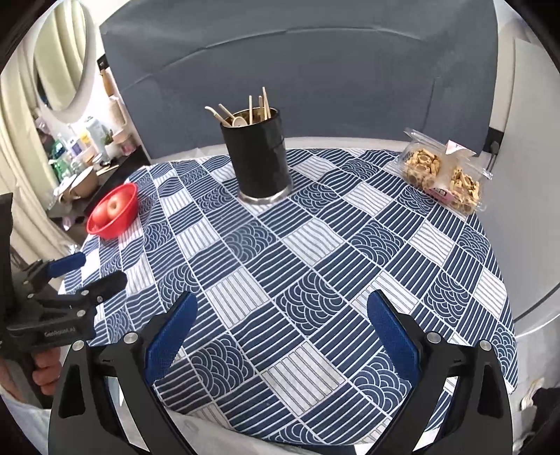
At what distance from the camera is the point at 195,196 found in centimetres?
47.2

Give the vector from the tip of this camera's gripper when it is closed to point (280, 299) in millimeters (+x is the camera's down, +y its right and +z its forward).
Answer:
(54, 0, 158)

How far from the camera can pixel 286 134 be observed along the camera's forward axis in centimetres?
56.7

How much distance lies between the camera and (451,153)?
10.52 inches

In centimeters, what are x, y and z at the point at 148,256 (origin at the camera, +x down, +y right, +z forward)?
(4.6, -26.0, 36.9)

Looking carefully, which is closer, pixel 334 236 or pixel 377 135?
pixel 334 236

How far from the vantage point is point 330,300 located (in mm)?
275

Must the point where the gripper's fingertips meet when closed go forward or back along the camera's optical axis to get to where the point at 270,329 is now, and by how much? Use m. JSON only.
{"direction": "forward", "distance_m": 0.131}

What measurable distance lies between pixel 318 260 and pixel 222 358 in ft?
0.640

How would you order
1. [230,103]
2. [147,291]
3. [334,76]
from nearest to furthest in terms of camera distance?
[147,291]
[334,76]
[230,103]

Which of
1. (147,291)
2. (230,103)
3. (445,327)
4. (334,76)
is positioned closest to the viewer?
(445,327)

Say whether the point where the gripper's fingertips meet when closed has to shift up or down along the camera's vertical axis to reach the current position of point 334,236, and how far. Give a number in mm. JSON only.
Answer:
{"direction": "up", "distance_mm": 31}

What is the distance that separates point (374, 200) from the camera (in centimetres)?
38.2

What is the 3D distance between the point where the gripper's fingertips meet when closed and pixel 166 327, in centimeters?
7.2

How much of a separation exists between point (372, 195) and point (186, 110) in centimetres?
56.7

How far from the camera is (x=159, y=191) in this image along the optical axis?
0.500m

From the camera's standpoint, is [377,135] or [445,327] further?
[377,135]

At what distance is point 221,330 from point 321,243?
0.199 m

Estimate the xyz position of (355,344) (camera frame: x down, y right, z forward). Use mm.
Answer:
(138, 94, 230)

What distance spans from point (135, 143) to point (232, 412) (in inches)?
33.77

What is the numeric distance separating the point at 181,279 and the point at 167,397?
0.197 meters

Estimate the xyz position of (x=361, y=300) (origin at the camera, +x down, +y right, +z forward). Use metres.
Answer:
(0.091, 0.110, 0.267)

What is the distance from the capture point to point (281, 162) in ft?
1.236

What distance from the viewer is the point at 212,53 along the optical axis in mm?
389

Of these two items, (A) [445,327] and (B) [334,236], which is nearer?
(A) [445,327]

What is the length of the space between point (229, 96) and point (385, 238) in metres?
0.519

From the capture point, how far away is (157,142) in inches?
25.16
